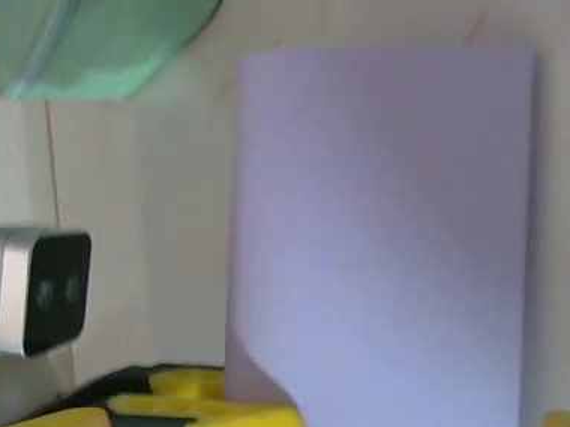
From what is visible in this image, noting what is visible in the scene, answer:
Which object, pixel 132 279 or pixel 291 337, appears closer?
pixel 291 337

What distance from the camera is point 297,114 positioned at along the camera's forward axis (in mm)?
190

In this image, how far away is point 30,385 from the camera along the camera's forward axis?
223 millimetres

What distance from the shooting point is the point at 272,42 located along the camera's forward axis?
30.6cm

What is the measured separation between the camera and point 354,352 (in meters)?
0.189

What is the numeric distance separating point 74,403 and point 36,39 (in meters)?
0.229

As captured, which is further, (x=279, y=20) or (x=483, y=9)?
(x=279, y=20)

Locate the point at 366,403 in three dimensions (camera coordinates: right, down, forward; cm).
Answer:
(2.7, 6.2, 18.9)

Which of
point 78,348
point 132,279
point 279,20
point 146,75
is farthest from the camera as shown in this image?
point 78,348

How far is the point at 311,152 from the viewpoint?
0.619 ft

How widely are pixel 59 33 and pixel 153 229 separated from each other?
0.163 metres

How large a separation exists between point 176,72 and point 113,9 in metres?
0.075

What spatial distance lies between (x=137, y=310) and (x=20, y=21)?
0.243m

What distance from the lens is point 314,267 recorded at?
0.190m

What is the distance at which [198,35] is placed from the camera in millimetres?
372

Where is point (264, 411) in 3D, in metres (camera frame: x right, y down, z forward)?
(-0.006, 0.063, 0.187)

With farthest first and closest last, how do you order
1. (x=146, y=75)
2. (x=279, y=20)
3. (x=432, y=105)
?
(x=146, y=75), (x=279, y=20), (x=432, y=105)

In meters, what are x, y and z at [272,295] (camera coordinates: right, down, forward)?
(-0.004, 0.027, 0.194)

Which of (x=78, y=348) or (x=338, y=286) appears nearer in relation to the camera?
(x=338, y=286)

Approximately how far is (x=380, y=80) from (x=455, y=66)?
0.024 meters

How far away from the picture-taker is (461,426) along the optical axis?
0.189 meters

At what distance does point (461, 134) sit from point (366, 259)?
0.050 m

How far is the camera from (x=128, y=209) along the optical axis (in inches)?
19.73
